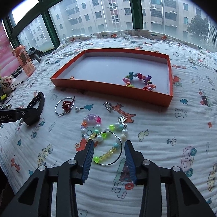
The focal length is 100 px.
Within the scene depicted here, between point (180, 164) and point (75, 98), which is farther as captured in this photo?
point (75, 98)

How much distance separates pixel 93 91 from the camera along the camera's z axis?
224mm

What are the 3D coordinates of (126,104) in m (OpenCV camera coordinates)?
(0.034, -0.008, 0.187)

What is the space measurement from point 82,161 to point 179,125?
0.16m

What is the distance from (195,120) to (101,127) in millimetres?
175

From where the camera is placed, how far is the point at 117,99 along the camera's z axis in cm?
19.8

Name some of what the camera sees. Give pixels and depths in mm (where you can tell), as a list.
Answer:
- pearl stud (77, 109): 195 mm
- orange bottle (25, 61)
- candy-bead bracelet (139, 81)
- pastel bead bracelet (99, 138)
- red charm (65, 106): 198 mm
- thin silver hoop (119, 150)

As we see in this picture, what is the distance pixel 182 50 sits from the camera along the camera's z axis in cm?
31.9

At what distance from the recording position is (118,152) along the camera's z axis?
13.4cm

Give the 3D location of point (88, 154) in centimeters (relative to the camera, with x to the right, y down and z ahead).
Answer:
(-1.9, 4.3, 8.9)

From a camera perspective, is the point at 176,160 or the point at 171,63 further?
the point at 171,63

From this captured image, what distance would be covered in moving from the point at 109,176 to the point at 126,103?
0.13 m

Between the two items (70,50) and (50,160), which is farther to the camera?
(70,50)

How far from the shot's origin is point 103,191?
0.332ft

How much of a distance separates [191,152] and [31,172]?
0.28 metres

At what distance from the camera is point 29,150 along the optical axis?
0.505ft

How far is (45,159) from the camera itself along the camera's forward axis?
13.8cm

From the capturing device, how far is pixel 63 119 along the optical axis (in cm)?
19.0
